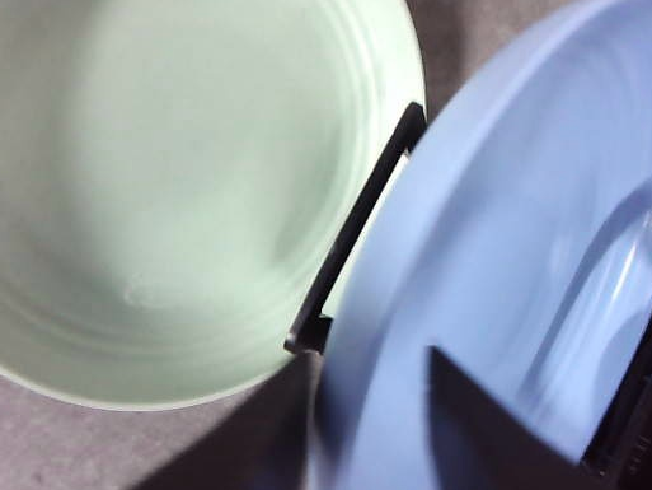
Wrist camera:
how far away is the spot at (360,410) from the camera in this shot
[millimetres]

98 mm

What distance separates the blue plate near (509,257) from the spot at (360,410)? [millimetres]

89 mm

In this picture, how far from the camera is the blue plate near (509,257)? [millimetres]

169 mm

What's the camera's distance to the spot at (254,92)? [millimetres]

255 mm

